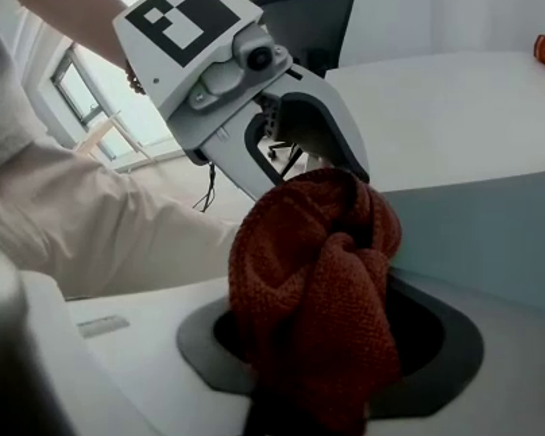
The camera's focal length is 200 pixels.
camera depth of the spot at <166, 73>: 4 in
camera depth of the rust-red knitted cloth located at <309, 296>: 3 in
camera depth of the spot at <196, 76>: 4 in
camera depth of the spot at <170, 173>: 97 in
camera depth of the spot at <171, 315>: 3 in
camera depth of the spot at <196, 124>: 5 in
